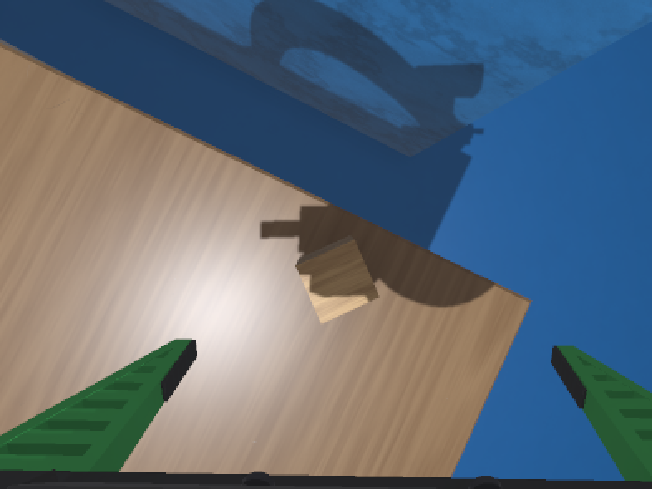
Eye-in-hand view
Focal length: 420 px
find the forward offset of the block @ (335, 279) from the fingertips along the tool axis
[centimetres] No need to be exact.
Around 9 centimetres forward.
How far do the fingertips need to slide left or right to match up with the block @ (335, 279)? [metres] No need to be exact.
Should be 0.02 metres left.
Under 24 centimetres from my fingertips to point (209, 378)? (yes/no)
yes
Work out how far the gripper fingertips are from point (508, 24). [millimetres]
351 millimetres in a straight line.
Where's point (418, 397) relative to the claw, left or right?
Right for point (418, 397).
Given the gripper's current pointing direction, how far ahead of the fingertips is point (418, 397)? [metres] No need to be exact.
0.10 metres.
